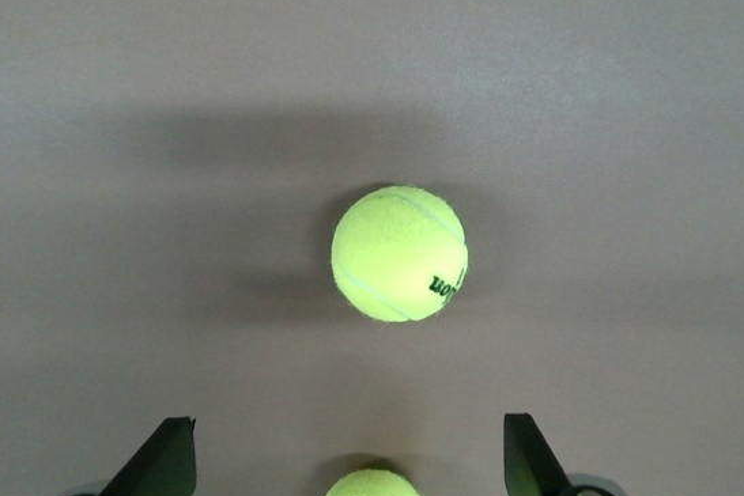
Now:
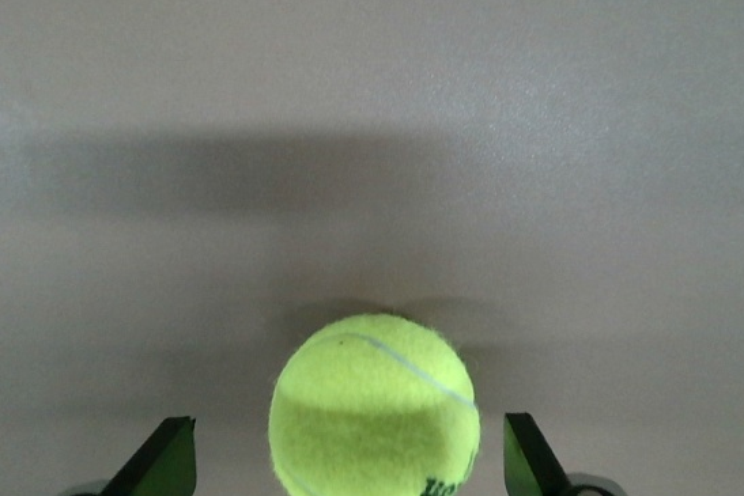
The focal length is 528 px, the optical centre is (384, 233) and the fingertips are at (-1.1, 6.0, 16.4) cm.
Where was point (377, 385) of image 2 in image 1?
[404, 218]
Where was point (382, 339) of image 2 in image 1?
[407, 196]
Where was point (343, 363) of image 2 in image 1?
[382, 208]
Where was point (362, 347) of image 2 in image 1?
[393, 199]
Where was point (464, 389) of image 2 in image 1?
[458, 231]
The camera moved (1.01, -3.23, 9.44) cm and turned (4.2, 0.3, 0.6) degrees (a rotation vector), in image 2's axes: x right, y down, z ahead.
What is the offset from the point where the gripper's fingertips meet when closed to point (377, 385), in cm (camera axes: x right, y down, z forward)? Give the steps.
Match in image 1: (404, 218)
Lens distortion: small
Without the rotation = (404, 218) rotated by (-4.2, -0.3, -0.6) degrees = (401, 257)
Parallax in y = 257 - 385 = -128 px
Pixels from centre = 257 - 233 = 24 px
Depth = (focal length × move down - pixels from centre × move ahead) / parallax = (528 × (-3.23) - 24 × 9.44) / (-128) = (-1705.44 - 226.56) / (-128) = -1932 / (-128) = 15.1 cm
Right of the camera = (x - centre x) × depth / focal length = (377 - 384) × 15.1 / 528 = -0.2 cm
Down from the camera = (y - centre y) × depth / focal length = (385 - 233) × 15.1 / 528 = 4.3 cm
From the fingertips = (right, down, depth) - fingertips = (-0.2, 4.3, 15.1) - (-1.1, 6.0, 16.4) = (0.9, -1.7, -1.3) cm
Would closing now pinch that exact spot? maybe
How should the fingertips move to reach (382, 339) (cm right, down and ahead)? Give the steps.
Match in image 1: (407, 196)
Lens distortion: small
Without the rotation = (407, 196) rotated by (-4.2, -0.3, -0.6) degrees = (404, 235)
Parallax in y = 235 - 339 = -104 px
Pixels from centre = 235 - 233 = 2 px
Depth = (focal length × move down - pixels from centre × move ahead) / parallax = (528 × (-3.23) - 2 × 9.44) / (-104) = (-1705.44 - 18.88) / (-104) = -1724.32 / (-104) = 16.6 cm
Right of the camera = (x - centre x) × depth / focal length = (382 - 384) × 16.6 / 528 = -0.1 cm
Down from the camera = (y - centre y) × depth / focal length = (339 - 233) × 16.6 / 528 = 3.3 cm
From the fingertips = (right, down, depth) - fingertips = (-0.1, 3.3, 16.6) - (-1.1, 6.0, 16.4) = (1.0, -2.7, 0.2) cm
Would closing now pinch that exact spot? no
